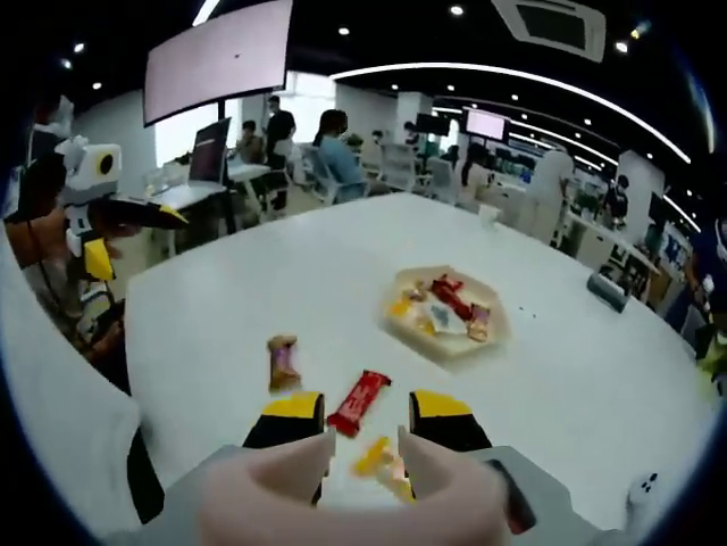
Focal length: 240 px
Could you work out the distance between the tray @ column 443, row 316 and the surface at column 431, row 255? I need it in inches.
roughly 9.7 inches
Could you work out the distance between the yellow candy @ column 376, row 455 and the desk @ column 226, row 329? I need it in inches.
roughly 10.6 inches
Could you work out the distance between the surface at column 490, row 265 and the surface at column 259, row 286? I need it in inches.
roughly 20.8 inches
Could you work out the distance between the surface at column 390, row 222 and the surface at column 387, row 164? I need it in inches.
roughly 79.2 inches
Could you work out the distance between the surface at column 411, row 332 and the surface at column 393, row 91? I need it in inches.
roughly 267.9 inches
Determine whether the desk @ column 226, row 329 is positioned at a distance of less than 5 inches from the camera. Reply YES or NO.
NO
